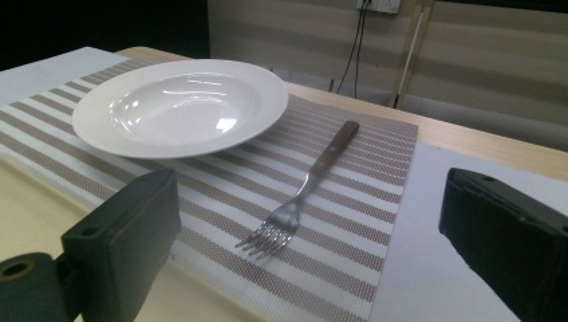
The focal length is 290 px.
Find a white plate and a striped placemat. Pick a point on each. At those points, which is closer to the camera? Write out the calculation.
White plate: at (178, 109), depth ≈ 33.8 cm
Striped placemat: at (312, 283), depth ≈ 18.2 cm
Depths: 18.2 < 33.8
Closer to the camera: striped placemat
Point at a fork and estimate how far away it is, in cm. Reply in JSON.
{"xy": [268, 238], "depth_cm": 20.8}
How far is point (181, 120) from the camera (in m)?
0.318
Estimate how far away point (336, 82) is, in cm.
145.1
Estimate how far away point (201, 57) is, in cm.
128.0
